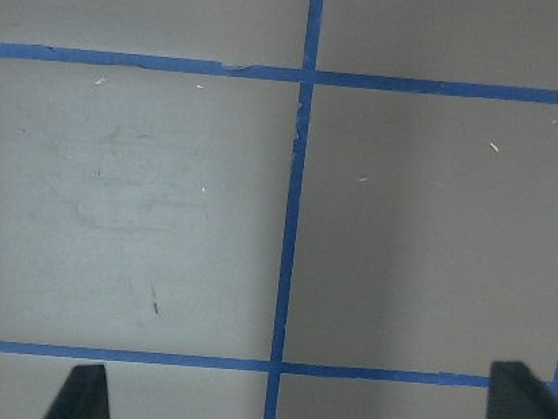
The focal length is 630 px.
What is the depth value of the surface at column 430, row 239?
Its depth is about 50.5 cm.
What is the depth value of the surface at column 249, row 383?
Its depth is about 52.9 cm.
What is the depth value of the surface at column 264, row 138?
Its depth is about 47.9 cm.
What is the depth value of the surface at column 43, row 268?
Its depth is about 49.5 cm.
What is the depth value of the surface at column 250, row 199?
Its depth is about 49.0 cm.
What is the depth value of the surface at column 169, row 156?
Its depth is about 47.9 cm.
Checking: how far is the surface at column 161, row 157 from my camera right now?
47.9 cm.
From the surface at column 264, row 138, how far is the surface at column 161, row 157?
~7.9 cm
